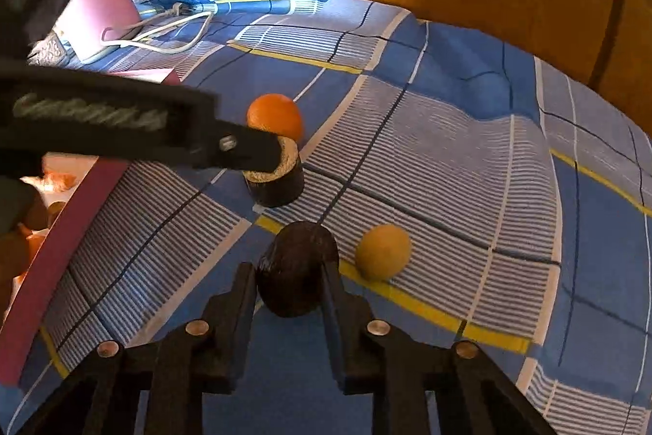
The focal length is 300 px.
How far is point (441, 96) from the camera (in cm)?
20.8
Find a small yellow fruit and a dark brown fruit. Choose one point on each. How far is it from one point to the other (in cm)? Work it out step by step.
Small yellow fruit: at (383, 252), depth ≈ 13.1 cm
Dark brown fruit: at (295, 269), depth ≈ 11.6 cm
Offset in the image plane ≈ 4.1 cm
Depth offset = 13.1 - 11.6 = 1.5 cm
Straight-line distance = √(offset in the image plane² + depth offset²) = √(4.1² + 1.5²) = 4.4 cm
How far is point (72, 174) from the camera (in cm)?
20.8
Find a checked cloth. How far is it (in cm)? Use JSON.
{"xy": [462, 153], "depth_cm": 17.6}
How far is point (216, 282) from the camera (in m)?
0.15
